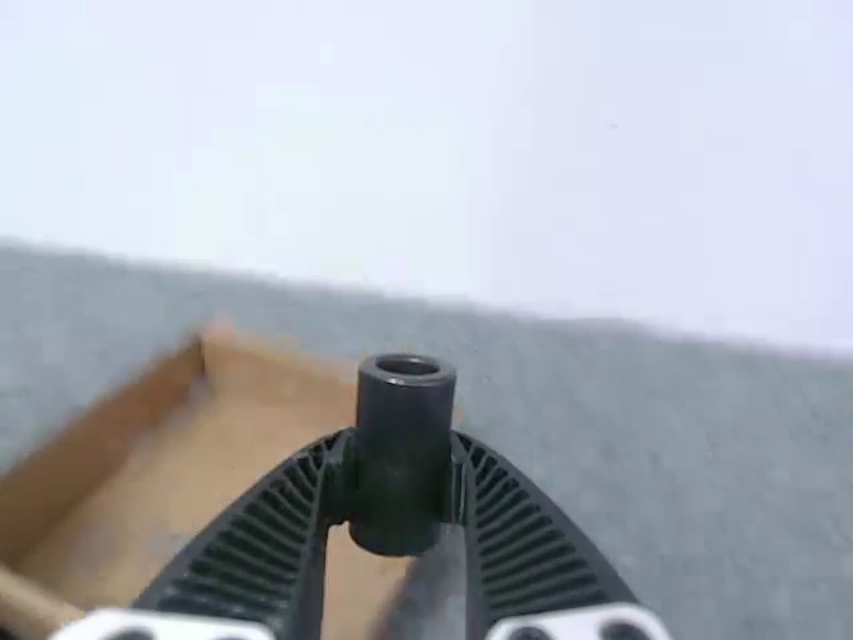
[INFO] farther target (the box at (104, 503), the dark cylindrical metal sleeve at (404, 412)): The box.
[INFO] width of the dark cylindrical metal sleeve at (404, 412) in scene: 1.8 cm.
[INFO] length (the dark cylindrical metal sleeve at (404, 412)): 4.0 cm.
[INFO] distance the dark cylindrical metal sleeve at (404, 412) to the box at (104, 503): 25.3 cm.
